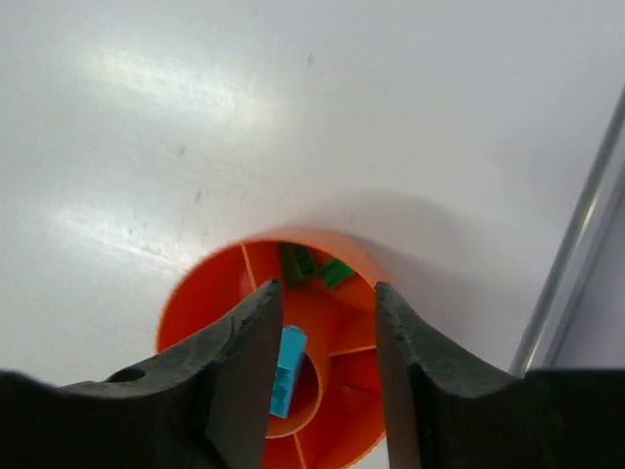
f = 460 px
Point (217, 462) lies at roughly 78 mm from the camera.
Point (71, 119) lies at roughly 369 mm from the camera.
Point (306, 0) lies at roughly 319 mm from the camera.
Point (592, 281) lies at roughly 314 mm from the camera.
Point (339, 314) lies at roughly 303 mm from the camera.
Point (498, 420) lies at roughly 39 mm from the camera.
